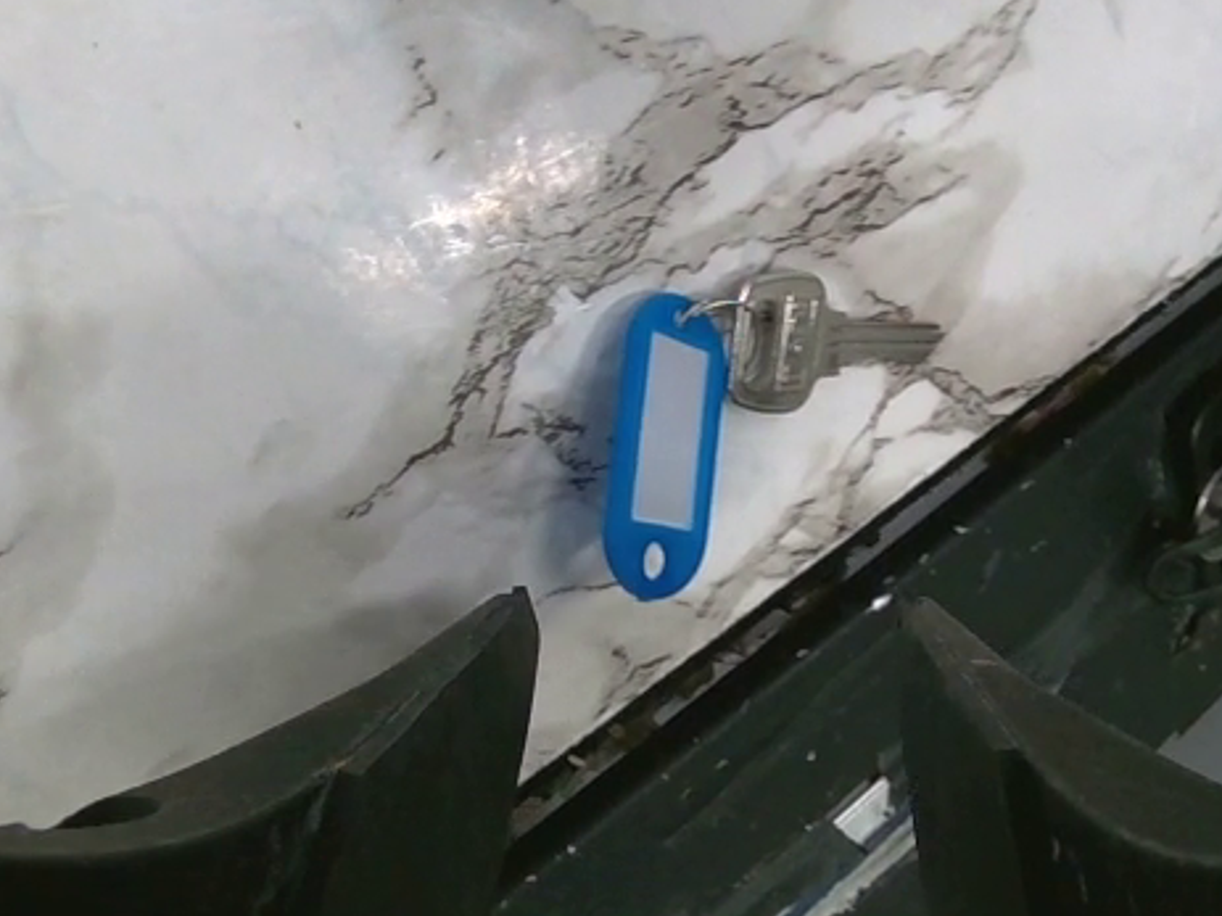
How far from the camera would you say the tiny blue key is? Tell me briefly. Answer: The z-distance from the camera to the tiny blue key is 165 mm.
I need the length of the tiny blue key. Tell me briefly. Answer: The longest measurement of the tiny blue key is around 49 mm.
